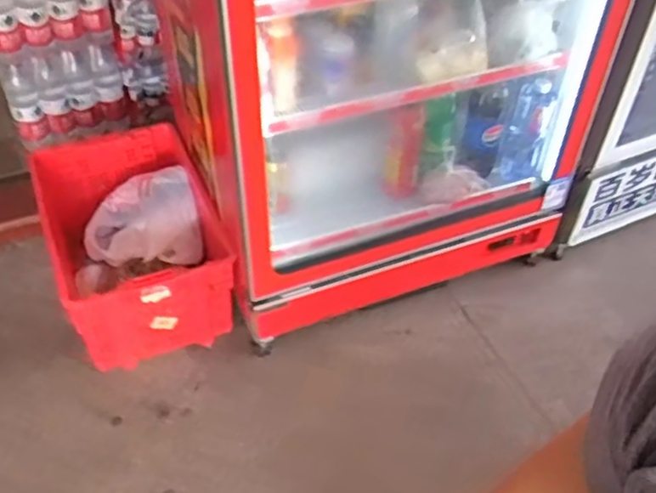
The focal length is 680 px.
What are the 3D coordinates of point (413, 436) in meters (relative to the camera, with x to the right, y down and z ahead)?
(0.205, 0.455, 1.628)

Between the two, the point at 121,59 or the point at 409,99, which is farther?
the point at 121,59

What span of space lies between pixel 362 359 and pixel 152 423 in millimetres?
552

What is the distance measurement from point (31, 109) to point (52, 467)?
1188 millimetres

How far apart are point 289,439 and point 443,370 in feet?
1.475

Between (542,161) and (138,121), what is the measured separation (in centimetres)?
136.5

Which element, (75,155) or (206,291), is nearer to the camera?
(206,291)

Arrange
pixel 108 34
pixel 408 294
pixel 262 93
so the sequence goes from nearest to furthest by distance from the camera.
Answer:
pixel 262 93, pixel 408 294, pixel 108 34

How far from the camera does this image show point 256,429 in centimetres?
162.8

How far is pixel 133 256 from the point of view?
1.880 m

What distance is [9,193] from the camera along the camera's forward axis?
228.0cm

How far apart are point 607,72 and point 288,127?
725 mm

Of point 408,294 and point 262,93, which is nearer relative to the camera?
point 262,93

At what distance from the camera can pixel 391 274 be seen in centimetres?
175.5

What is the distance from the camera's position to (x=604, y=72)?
1516mm

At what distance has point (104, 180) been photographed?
2.046m

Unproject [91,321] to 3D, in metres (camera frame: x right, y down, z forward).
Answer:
(-0.542, 0.172, 1.556)

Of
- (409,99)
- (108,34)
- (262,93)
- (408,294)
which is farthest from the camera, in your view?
(108,34)

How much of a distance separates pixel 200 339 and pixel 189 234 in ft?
0.946

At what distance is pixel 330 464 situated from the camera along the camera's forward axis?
156.7 cm

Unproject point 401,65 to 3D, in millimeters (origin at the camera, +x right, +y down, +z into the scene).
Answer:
(168, -414, 1558)

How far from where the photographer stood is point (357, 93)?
1.519 meters

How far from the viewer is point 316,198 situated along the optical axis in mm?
1766
